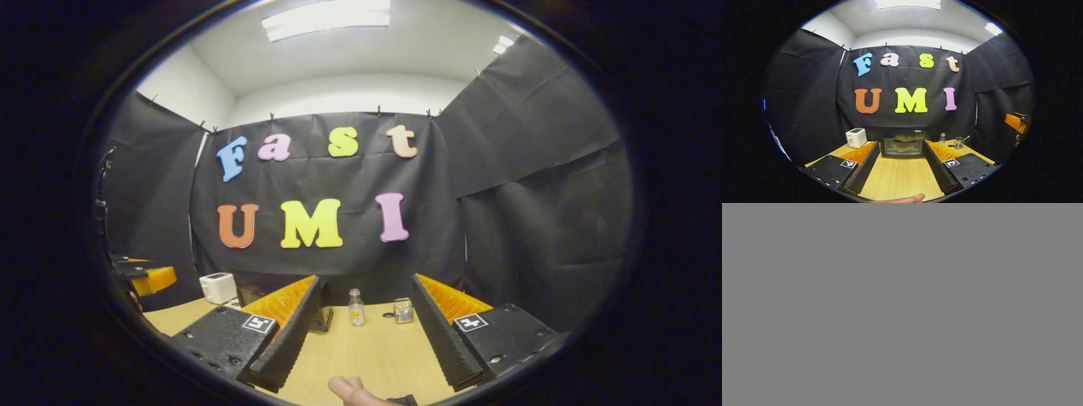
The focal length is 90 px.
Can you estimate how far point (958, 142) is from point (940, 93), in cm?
59.6 cm.

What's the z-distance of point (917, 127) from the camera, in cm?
86.9 cm.

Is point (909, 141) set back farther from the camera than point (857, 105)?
No.

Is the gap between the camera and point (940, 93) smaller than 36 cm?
No.

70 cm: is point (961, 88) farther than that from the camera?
Yes.

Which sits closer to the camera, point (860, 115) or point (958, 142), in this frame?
Point (958, 142).

